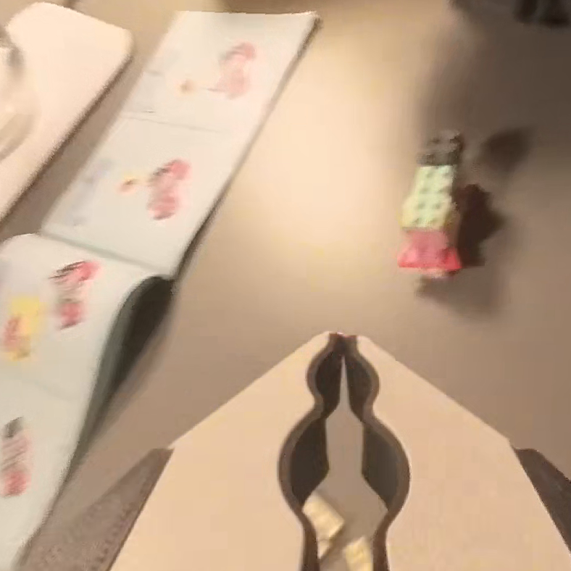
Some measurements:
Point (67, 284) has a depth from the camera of 36.7 cm.
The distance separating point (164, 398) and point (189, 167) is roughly 15.6 cm.
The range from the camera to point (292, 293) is 32.1 cm.
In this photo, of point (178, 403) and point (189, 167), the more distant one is point (189, 167).
